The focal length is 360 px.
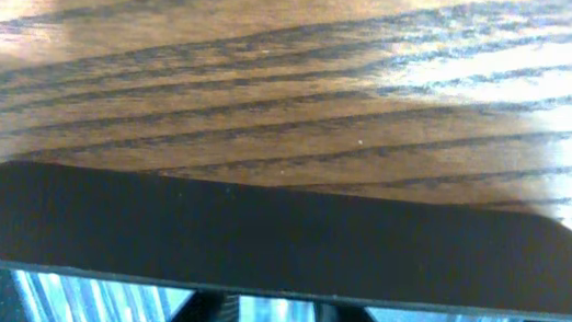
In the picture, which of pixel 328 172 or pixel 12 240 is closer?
pixel 12 240

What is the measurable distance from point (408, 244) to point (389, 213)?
0.61 inches

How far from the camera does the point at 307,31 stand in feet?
0.267

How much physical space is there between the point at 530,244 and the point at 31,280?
0.467 ft

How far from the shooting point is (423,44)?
3.24 inches

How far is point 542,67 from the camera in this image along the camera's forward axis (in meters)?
0.085

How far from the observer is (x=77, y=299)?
11.8 centimetres

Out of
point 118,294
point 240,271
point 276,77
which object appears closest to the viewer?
point 240,271

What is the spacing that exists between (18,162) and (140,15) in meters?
0.054

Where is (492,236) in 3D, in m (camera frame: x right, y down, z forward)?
(0.048, 0.017, 0.084)

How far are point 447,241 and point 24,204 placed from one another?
0.091 metres

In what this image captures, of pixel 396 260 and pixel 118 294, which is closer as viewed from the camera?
pixel 396 260

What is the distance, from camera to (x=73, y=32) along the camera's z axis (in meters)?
0.082

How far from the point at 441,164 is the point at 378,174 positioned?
16 millimetres

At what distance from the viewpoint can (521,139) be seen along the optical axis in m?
0.092

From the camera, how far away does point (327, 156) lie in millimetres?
94

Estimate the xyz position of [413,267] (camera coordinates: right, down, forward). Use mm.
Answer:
(24, 20, 67)

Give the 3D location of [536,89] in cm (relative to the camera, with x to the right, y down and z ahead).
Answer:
(5.9, -1.7, 8.7)

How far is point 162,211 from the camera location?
0.077 meters

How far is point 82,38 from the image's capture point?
0.272 feet

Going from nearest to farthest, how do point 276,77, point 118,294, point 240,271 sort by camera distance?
1. point 240,271
2. point 276,77
3. point 118,294
